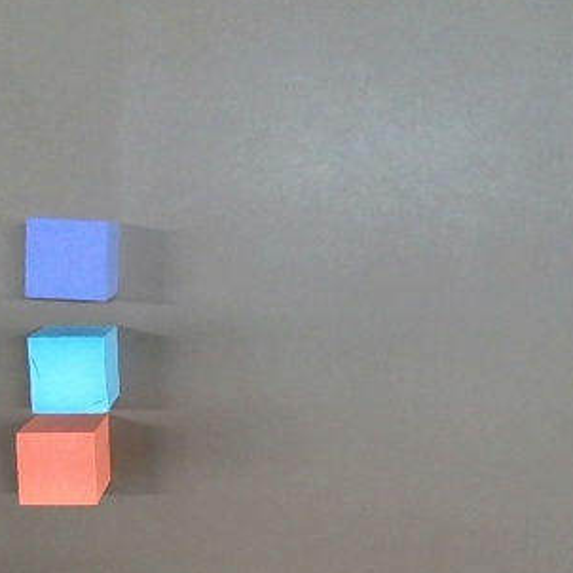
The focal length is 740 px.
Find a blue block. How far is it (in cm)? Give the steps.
Position in the image: (74, 357)
Endpoints: (29, 369), (118, 369)
Span in the image = 118 - 29 = 89 px
Real span: about 6.7 cm
Distance from the camera = focal length * real span / span in the image = 740 * 6.7 / 89 = 55.7 cm
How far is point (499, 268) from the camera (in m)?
0.629
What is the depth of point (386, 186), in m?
0.613
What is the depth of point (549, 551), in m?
0.675
